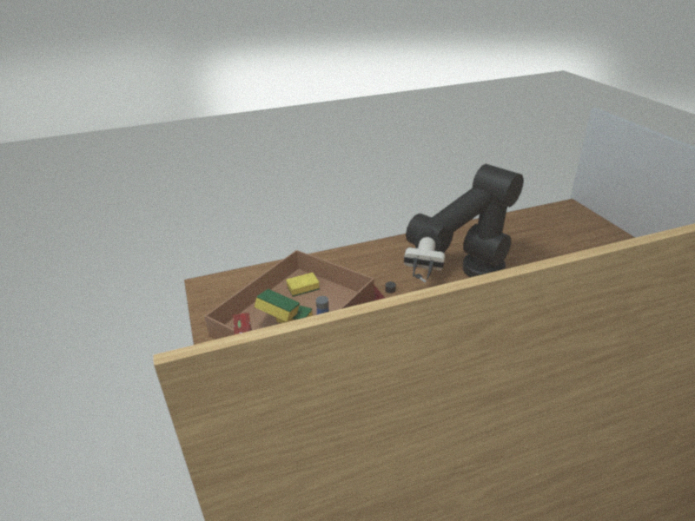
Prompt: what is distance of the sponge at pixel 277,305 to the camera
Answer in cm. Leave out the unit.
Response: 141

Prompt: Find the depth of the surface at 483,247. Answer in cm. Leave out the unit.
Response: 159

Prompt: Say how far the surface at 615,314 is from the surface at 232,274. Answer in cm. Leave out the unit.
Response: 116

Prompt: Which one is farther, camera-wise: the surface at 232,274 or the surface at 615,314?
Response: surface at 232,274

